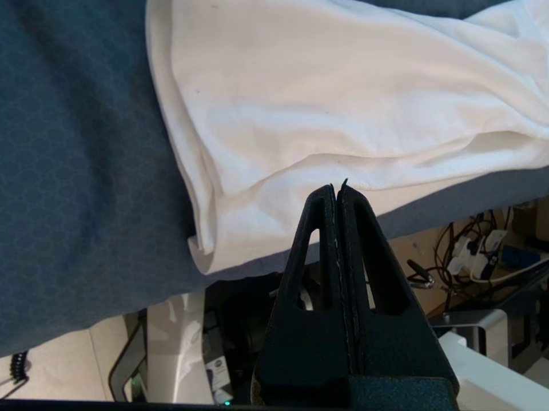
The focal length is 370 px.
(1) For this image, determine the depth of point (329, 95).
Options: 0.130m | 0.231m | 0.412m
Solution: 0.231m
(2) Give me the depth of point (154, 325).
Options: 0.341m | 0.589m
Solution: 0.589m
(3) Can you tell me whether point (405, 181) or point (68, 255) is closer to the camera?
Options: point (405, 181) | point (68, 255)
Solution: point (68, 255)
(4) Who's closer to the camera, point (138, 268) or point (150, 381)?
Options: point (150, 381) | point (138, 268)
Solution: point (138, 268)
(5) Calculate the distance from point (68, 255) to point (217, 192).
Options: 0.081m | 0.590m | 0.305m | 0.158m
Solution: 0.081m
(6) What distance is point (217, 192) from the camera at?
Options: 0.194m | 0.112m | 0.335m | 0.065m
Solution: 0.194m
